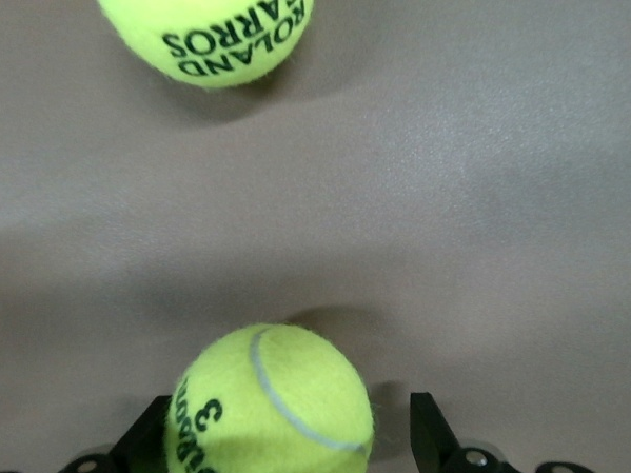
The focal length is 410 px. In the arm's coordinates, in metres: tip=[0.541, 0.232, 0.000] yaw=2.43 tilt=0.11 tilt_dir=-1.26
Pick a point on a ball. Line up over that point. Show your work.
Ball: pixel (269, 422)
Where the gripper would land: (294, 402)
Gap right in the image: about 0.001 m
Gap up in the image: about 0.018 m (as if seen from straight overhead; perspective puts the point's pixel below the landing spot)
Image right, in the arm's axes = (cos(yaw), sin(yaw)) = (cos(2.43), sin(2.43)) = (-0.757, 0.653)
Image up, in the arm's axes = (-sin(yaw), cos(yaw)) = (-0.653, -0.757)
Move = gap right * image right + gap up * image up = 0.001 * (-0.757, 0.653) + 0.018 * (-0.653, -0.757) = (-0.013, -0.013) m
Target = tip + move = (0.541, 0.232) + (-0.013, -0.013) = (0.528, 0.219) m
Length of the move = sqrt((-0.013)^2 + (-0.013)^2) = 0.018 m
Lined up already (within 0.02 m)? 0.018 < 0.02, so yes
